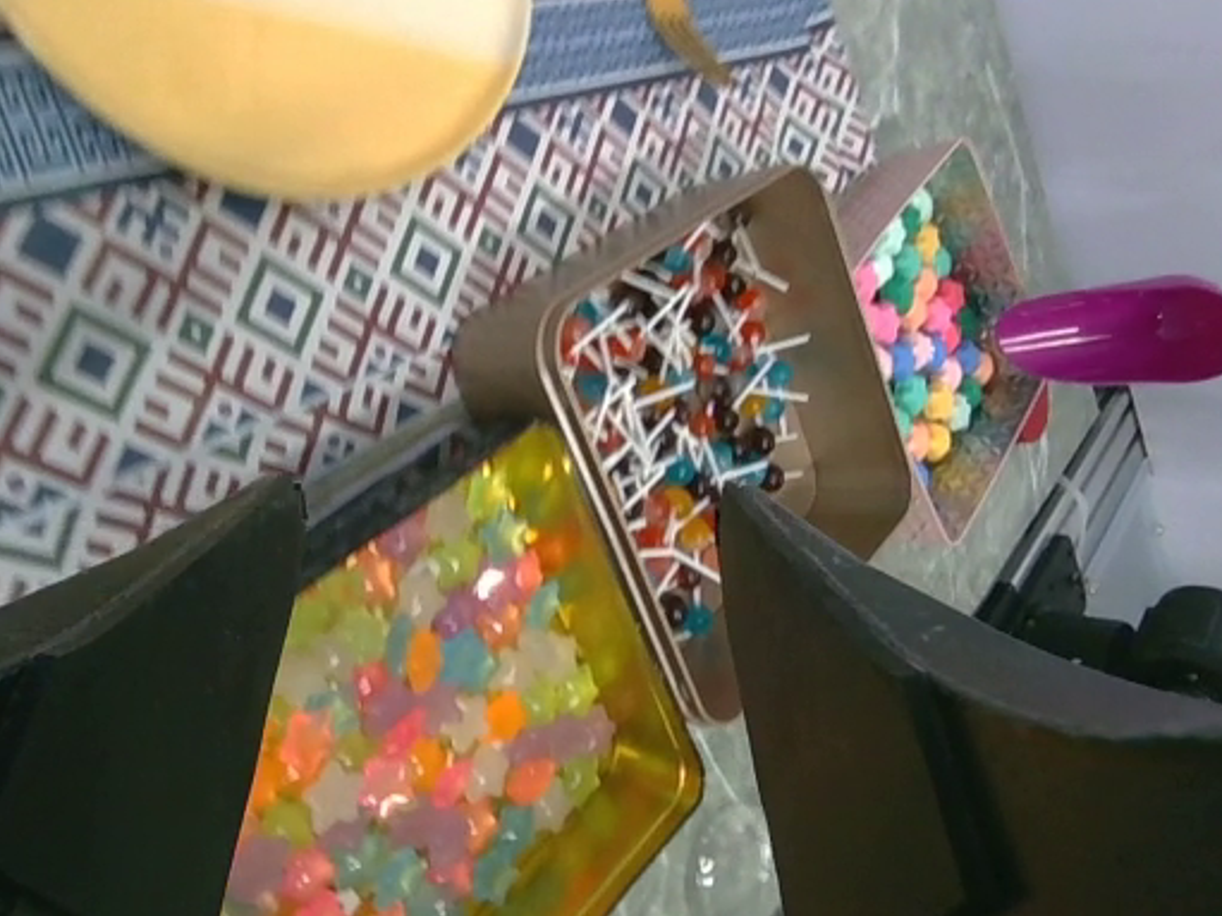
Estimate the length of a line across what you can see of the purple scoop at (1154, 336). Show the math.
Actual size ≈ 5.6 cm
Edge pixels: (1153, 279), (1156, 381)
Size in pixels = √((1156 − 1153)² + (381 − 279)²) = 102 px
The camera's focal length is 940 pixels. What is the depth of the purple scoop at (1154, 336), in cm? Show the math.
Depth = focal length × actual size ÷ size in pixels = 940 × 5.6 ÷ 102 = 51.6 cm
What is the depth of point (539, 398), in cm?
32.0
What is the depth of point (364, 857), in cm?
31.2
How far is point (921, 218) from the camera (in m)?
0.554
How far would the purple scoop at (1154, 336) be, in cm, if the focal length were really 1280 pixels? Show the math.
Depth = focal length × actual size ÷ size in pixels = 1280 × 5.6 ÷ 102 = 70.3 cm
